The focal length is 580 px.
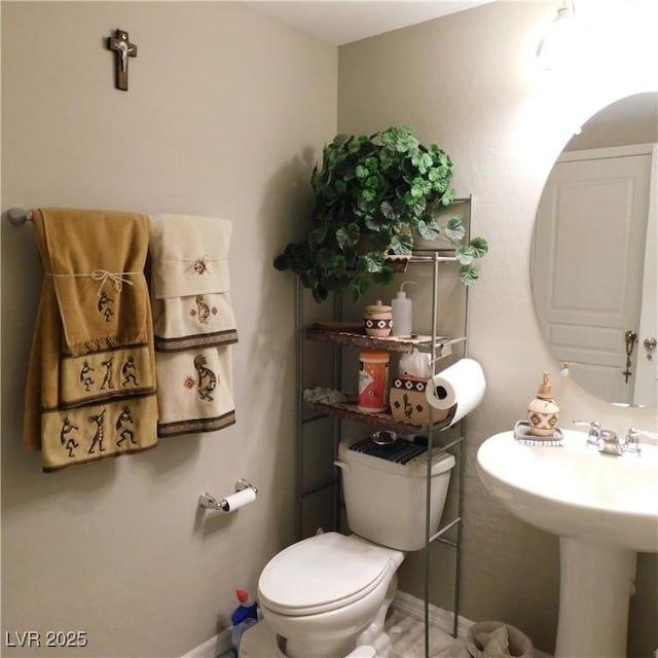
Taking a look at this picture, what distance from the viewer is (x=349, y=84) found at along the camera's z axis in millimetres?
2311

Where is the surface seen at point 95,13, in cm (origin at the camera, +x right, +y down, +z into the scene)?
(-63, -84, 154)

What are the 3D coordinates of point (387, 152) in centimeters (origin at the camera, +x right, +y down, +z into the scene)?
(19, -59, 191)

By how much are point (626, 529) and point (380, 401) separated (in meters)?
0.95

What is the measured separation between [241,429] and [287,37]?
1436 millimetres

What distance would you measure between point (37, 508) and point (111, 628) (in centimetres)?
48

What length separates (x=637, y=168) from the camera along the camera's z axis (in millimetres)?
1658

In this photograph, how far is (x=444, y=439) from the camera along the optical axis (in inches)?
84.7

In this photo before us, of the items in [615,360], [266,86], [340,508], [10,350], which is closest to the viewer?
[10,350]

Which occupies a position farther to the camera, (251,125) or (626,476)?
(251,125)

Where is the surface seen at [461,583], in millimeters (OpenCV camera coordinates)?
(494, 951, 2154)

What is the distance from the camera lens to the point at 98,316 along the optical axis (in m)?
1.52

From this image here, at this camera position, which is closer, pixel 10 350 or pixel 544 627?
pixel 10 350

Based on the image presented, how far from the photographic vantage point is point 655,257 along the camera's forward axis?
65.0 inches

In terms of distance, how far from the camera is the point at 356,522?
2139mm

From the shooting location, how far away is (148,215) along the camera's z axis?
5.43 ft

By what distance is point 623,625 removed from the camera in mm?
1626

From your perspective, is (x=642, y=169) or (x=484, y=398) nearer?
(x=642, y=169)

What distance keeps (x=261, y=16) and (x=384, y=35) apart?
0.48m

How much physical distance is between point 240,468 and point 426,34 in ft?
5.59

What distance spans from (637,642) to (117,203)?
6.70 ft

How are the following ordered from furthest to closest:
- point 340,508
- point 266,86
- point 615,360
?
point 340,508
point 266,86
point 615,360

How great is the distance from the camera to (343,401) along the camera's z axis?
2.22 metres
